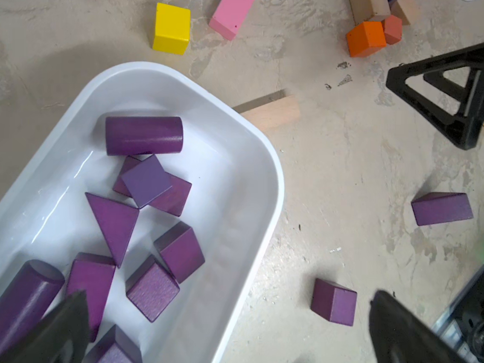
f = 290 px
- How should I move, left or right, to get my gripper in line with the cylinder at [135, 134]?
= left
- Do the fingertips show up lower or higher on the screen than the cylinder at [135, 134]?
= lower
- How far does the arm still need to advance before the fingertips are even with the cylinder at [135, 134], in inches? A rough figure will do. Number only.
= 5
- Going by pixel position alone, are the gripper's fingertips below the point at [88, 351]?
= no
